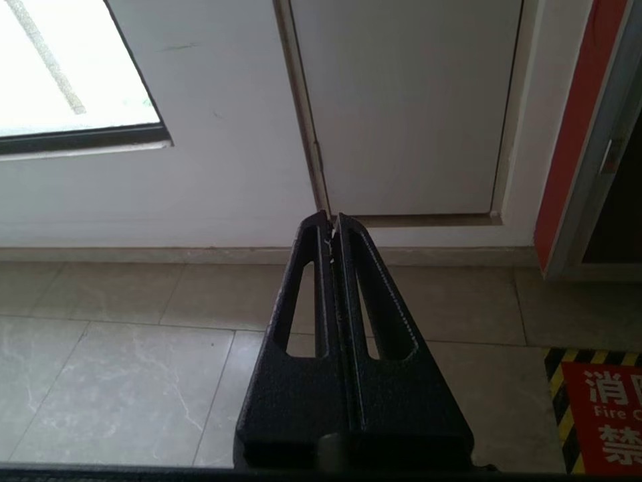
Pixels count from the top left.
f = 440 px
Which one's nearer, the point at (42, 361) or the point at (345, 76)?

the point at (345, 76)

Give the depth of the point at (51, 271) relative to the camera. Use cm.

173 centimeters

Is the point at (164, 446) further back in the scene than the point at (164, 186)? Answer yes or no.

no

Please tell me whether the point at (317, 47) or the point at (128, 196) is farther from the camera.

the point at (128, 196)

